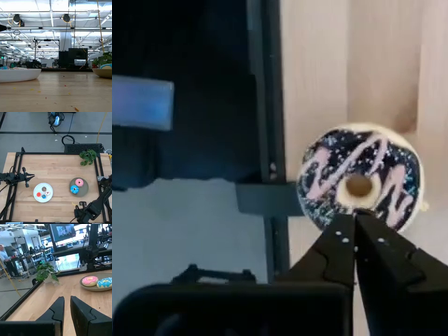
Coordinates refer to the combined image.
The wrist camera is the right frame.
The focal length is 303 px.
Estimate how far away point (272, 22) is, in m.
0.20
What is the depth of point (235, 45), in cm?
23.1
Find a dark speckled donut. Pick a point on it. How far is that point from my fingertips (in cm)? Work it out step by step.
Where the fingertips would meet: at (352, 220), depth: about 10.9 cm
Dark speckled donut: at (361, 179), depth: about 18.9 cm
Ahead = object depth - fingertip depth = 18.9 - 10.9 = 8.0 cm
Right of the fingertips: about 1.4 cm
Down from the fingertips: about -1.2 cm
Total distance = sqrt(ahead^2 + right^2 + down^2) = sqrt(8.0^2 + 1.4^2 + (-1.2)^2) = 8.2 cm
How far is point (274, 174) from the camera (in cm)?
23.0
